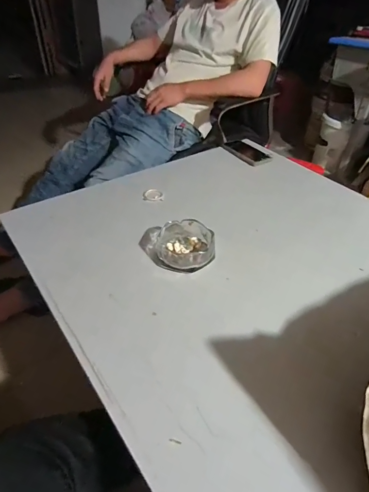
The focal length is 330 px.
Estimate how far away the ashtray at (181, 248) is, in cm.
65.0
